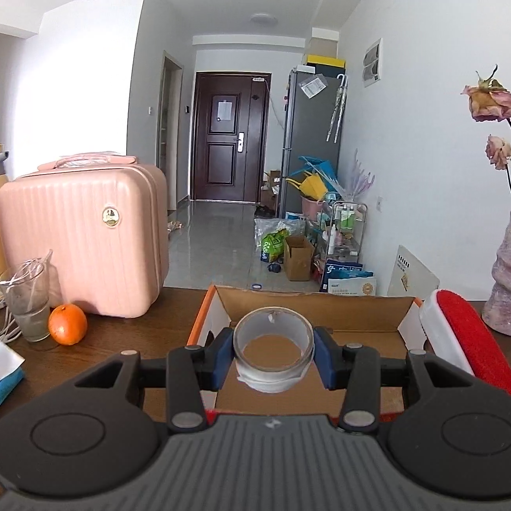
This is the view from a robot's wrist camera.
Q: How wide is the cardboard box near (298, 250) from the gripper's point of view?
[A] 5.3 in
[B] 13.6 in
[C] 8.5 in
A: C
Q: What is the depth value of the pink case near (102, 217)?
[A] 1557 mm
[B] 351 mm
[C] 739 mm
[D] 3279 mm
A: B
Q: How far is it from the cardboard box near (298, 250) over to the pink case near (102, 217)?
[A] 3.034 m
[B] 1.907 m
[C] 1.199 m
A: B
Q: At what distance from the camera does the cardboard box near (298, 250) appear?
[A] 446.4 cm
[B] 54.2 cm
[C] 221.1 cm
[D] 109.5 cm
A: C
